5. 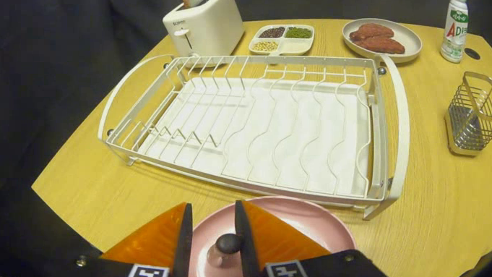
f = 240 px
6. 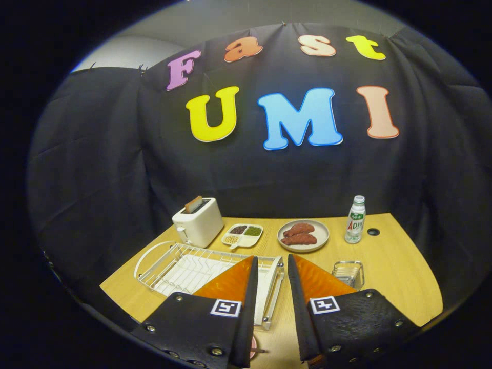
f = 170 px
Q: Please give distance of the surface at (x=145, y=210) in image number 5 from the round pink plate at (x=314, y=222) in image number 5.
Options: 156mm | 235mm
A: 235mm
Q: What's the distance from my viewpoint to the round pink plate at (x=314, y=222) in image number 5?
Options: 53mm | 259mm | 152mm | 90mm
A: 259mm
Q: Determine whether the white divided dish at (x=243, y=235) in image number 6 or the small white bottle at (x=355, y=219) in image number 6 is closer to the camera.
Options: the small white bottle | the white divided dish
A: the small white bottle
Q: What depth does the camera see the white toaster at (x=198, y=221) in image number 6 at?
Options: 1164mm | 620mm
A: 620mm
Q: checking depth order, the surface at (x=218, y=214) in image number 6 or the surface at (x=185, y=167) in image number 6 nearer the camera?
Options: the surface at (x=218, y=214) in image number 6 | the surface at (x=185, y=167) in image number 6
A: the surface at (x=218, y=214) in image number 6
